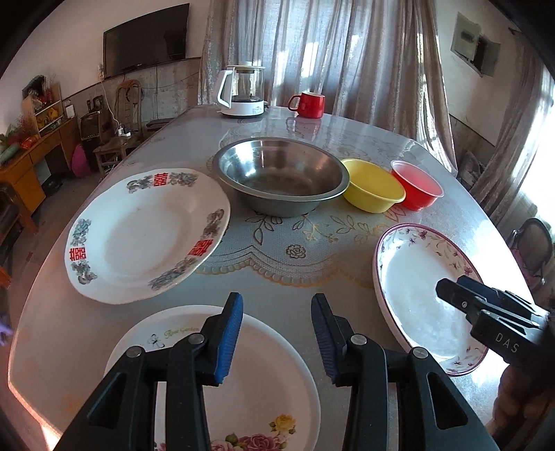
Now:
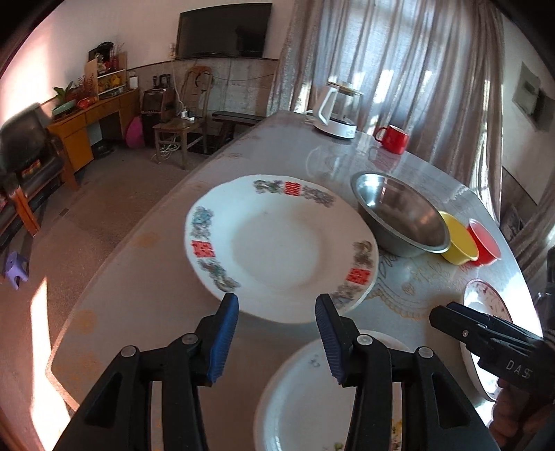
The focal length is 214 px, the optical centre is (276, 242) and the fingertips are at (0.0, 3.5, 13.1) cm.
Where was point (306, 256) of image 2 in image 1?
[166, 240]
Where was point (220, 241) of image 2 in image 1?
[95, 244]
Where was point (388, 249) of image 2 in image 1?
[268, 212]
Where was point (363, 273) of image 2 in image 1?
[206, 243]
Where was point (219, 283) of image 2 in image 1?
[81, 278]
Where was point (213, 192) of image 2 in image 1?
[92, 203]
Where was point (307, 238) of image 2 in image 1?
[171, 222]
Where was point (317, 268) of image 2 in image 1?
[173, 248]
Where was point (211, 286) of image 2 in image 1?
[75, 282]
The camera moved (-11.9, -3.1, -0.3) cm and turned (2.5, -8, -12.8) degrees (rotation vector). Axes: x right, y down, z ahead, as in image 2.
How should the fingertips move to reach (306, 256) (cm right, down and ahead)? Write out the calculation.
Match in image 1: (166, 240)
Lens distortion: too large to triangulate
Depth by eye: about 23.0 cm
Right of the camera = (x - centre x) * depth / focal length = (306 - 276) * 23.0 / 214 = 3.2 cm
Down from the camera = (y - centre y) * depth / focal length = (256 - 242) * 23.0 / 214 = 1.5 cm
Offset = (right, down, depth) - fingertips = (3.2, 1.5, 23.0) - (0.0, 3.5, 13.1) = (3.2, -2.0, 9.9) cm
Would closing now pinch that exact spot? no
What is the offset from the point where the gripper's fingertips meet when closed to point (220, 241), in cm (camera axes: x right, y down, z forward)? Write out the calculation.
Match in image 1: (95, 244)
Lens distortion: too large to triangulate
Depth by eye: about 20.6 cm
Right of the camera = (x - centre x) * depth / focal length = (220 - 276) * 20.6 / 214 = -5.4 cm
Down from the camera = (y - centre y) * depth / focal length = (241 - 242) * 20.6 / 214 = -0.1 cm
Offset = (right, down, depth) - fingertips = (-5.4, -0.1, 20.6) - (0.0, 3.5, 13.1) = (-5.4, -3.6, 7.5) cm
Would closing now pinch that exact spot? no
